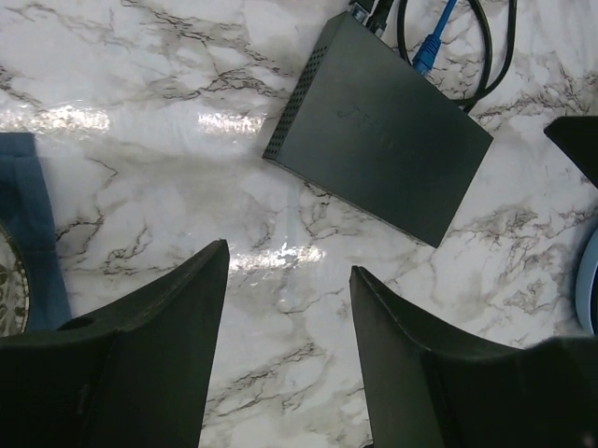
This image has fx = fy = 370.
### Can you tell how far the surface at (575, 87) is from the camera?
About 15 in.

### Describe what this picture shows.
Two dark gripper fingers reach over a white and gray marble-patterned surface holding a black electronic box with cables attached, with a blue cloth at the left edge and part of a blue rounded object at the right edge.

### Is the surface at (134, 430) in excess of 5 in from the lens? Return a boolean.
False

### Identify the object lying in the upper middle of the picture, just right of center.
It is a flat black electronic box, which looks like a network switch.

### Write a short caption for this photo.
Gripper above a marble-patterned surface with electronics

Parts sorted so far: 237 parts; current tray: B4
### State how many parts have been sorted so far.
237 parts have been sorted so far.

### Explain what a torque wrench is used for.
A torque wrench is used to tighten a bolt or nut to a specific torque.

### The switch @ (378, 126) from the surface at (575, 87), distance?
About 11 in.

